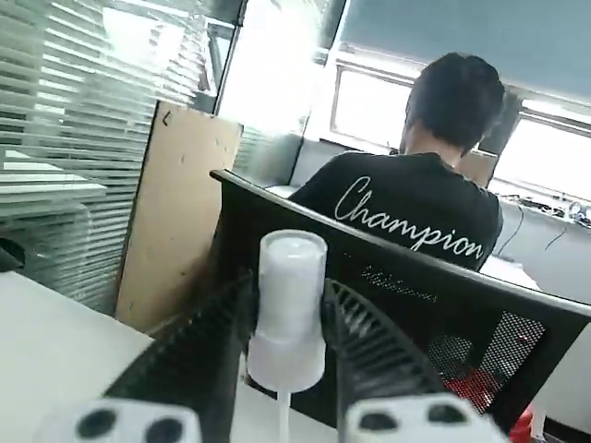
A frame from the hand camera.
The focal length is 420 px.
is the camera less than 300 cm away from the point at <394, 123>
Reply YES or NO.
YES

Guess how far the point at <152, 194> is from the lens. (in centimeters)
111.0 cm

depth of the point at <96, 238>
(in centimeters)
107.4 cm

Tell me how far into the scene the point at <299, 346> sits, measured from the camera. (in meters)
0.134 m

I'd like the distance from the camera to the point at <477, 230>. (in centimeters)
77.2 cm

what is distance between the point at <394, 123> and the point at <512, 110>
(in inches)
20.5 in

